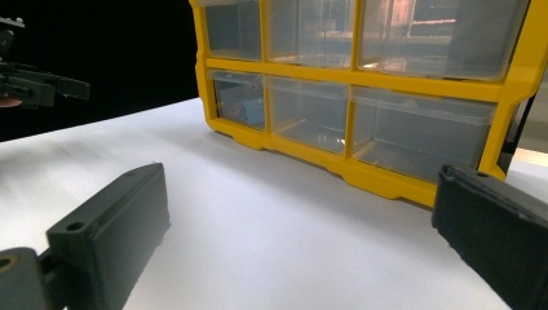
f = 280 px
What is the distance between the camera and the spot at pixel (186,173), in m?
0.344
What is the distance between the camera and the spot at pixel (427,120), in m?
0.242
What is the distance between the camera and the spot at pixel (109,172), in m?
0.356
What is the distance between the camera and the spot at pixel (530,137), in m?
0.725
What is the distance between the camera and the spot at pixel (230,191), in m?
0.304
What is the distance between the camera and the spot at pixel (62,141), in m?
0.464
